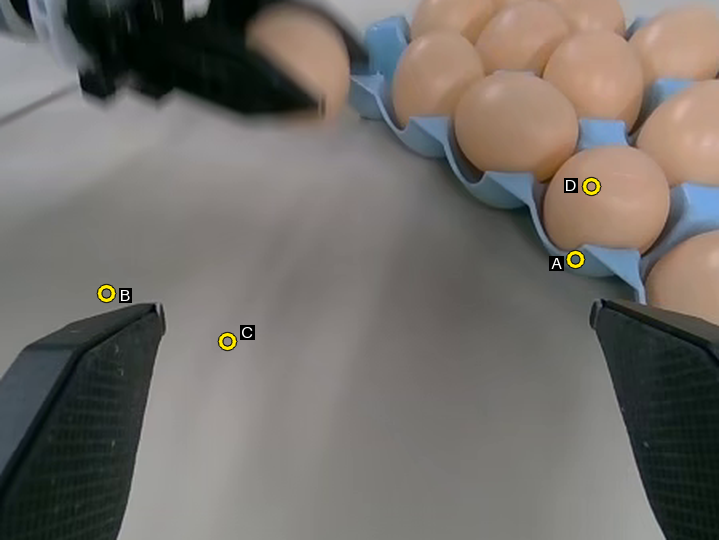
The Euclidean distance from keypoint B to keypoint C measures 2 inches.
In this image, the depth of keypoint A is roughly 9 inches.
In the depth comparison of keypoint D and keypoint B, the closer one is keypoint D.
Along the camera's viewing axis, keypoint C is 9 inches out.
